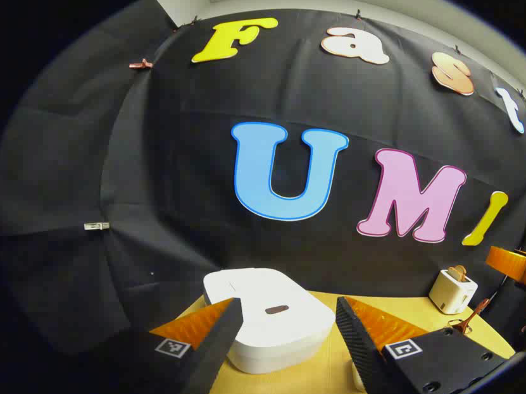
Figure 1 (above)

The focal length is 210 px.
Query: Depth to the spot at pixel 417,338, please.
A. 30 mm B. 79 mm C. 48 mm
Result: C. 48 mm
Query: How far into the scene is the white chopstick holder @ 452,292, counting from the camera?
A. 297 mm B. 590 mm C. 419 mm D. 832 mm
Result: C. 419 mm
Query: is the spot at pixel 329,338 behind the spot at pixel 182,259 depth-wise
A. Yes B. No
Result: B. No
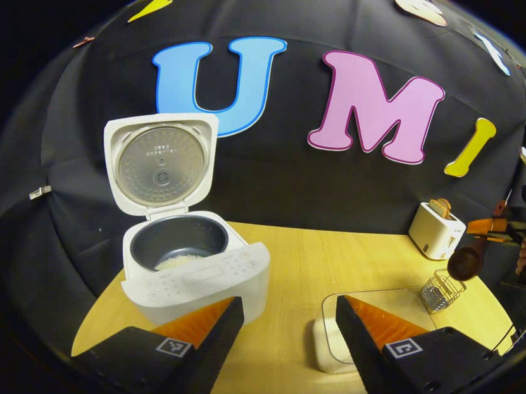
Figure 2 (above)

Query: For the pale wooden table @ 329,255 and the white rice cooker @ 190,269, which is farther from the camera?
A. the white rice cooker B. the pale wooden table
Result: B. the pale wooden table
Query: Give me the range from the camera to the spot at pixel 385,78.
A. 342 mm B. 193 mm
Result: A. 342 mm
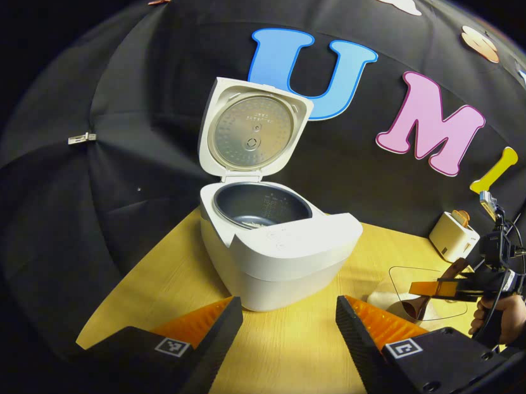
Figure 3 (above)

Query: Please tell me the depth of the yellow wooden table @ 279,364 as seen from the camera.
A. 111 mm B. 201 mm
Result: B. 201 mm
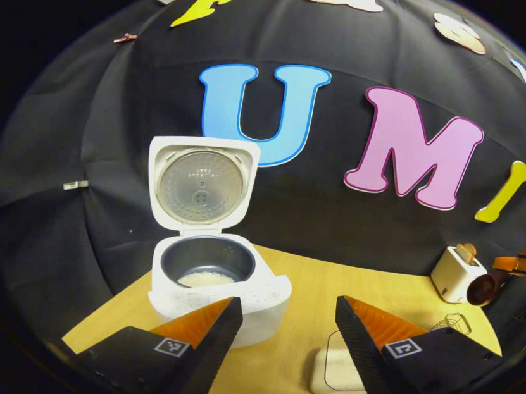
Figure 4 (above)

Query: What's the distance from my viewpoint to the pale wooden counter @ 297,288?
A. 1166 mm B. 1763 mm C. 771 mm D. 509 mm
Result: D. 509 mm
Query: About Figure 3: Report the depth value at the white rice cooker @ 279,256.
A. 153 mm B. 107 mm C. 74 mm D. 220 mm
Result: D. 220 mm
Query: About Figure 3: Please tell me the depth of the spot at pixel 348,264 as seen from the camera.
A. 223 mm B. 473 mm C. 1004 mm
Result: B. 473 mm
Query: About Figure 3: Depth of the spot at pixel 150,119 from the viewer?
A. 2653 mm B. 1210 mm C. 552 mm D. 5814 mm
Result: C. 552 mm
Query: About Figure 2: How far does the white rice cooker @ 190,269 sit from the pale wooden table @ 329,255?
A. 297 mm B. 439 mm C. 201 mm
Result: B. 439 mm
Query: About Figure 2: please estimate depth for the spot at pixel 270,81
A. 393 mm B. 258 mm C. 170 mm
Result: A. 393 mm
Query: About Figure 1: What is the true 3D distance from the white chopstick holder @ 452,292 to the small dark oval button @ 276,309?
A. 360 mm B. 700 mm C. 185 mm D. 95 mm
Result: B. 700 mm
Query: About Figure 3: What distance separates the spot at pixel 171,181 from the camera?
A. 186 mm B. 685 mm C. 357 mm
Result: B. 685 mm
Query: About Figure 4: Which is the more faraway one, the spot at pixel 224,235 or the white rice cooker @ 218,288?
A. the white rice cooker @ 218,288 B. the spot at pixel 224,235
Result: B. the spot at pixel 224,235
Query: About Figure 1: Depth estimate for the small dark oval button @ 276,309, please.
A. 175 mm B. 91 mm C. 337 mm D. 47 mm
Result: C. 337 mm
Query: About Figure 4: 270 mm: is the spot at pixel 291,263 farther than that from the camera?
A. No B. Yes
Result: B. Yes
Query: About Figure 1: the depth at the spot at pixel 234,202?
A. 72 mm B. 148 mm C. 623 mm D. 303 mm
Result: C. 623 mm
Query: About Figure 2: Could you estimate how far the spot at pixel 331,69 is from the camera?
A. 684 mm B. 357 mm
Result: B. 357 mm
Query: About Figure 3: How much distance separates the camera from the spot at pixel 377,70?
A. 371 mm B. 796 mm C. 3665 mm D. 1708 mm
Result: A. 371 mm
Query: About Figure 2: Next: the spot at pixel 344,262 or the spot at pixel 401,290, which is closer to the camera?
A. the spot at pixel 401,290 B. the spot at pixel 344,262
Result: A. the spot at pixel 401,290
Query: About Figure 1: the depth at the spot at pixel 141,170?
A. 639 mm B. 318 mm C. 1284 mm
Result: A. 639 mm
